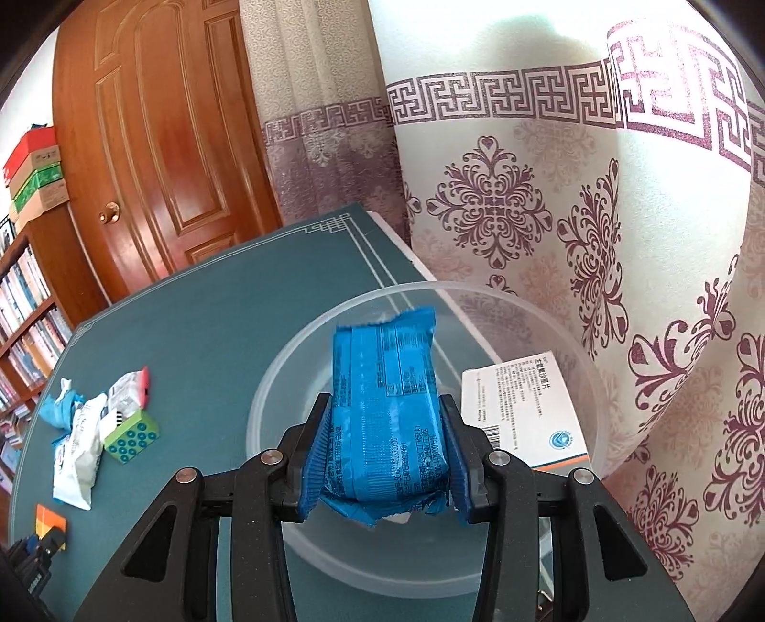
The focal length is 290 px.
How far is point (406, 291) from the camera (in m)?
0.25
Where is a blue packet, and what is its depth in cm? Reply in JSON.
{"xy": [386, 454], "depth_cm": 9.1}
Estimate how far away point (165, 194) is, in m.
0.65
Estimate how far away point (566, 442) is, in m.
0.11
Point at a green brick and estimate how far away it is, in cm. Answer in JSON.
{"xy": [142, 437], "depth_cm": 18.6}
